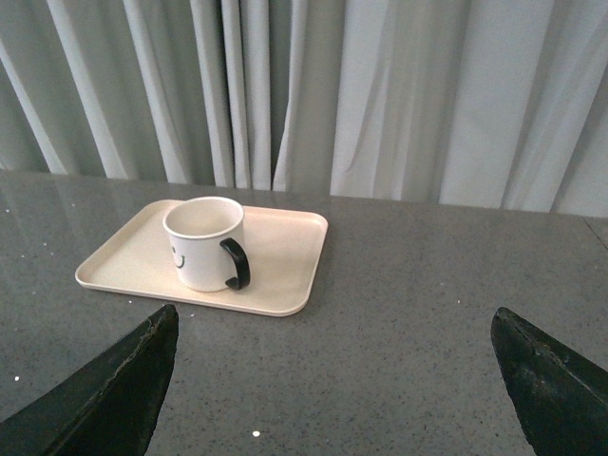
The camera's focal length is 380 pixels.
**Question:** So how far away from us is pixel x=12, y=343 in this picture in cm? No need to be exact.
**Answer:** 40

**Question:** Find the distance between pixel x=272, y=91 and the camera. (in cm) No need to be exact.
**Answer:** 62

**Question:** What is the depth value of pixel x=95, y=321 in cm? No need to be exact.
**Answer:** 43

**Question:** Need the closer of pixel x=55, y=167 and pixel x=582, y=190 to the camera.
**Answer:** pixel x=582, y=190

**Question:** Pixel x=42, y=146 to pixel x=482, y=15, how far in cm? No need to be exact.
**Answer:** 83

**Question:** How far is pixel x=482, y=15 from me, looking through this camera in cm? No need to be exact.
**Answer:** 49

